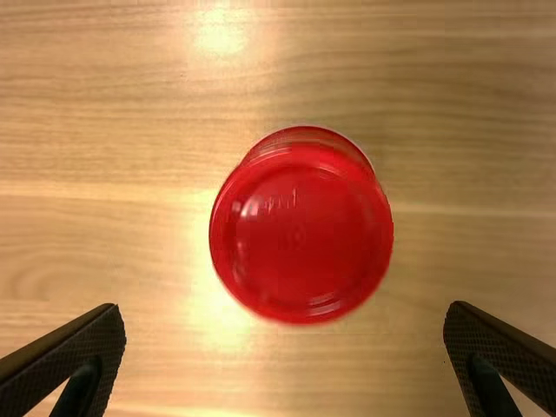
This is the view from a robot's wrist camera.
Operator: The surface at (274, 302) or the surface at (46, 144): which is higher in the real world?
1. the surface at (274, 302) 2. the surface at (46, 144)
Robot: 1
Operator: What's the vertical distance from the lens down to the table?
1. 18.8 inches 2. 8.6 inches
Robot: 2
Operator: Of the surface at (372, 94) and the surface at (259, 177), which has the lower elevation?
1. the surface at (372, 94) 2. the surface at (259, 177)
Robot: 1
